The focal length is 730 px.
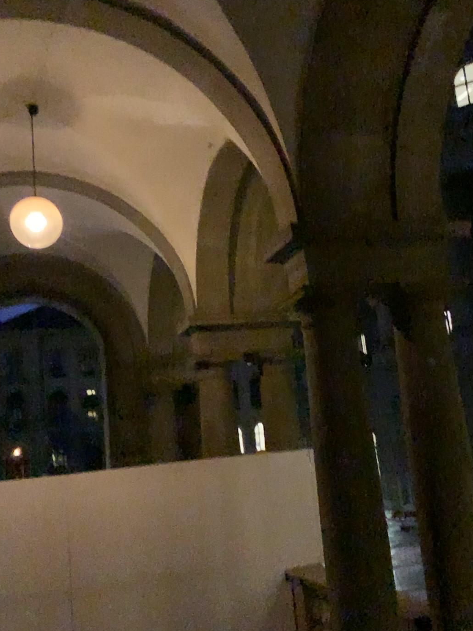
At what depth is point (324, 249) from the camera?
4.65m

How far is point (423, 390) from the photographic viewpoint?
15.7ft

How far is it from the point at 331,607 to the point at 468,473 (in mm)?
1196

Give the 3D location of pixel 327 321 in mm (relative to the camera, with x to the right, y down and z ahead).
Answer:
(573, 41, 4601)

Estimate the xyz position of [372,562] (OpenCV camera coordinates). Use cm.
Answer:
(80, 146, 439)

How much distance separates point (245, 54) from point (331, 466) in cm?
260

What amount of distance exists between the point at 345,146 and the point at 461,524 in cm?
250

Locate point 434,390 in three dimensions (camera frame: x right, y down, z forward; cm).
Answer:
(128, 49, 476)

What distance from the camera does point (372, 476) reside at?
4.59 meters

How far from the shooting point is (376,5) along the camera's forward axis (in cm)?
430

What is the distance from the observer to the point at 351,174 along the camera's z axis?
15.8ft

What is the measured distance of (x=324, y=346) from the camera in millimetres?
4571

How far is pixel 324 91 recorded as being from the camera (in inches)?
182

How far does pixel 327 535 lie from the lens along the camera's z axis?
173 inches

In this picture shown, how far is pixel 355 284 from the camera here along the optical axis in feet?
15.5
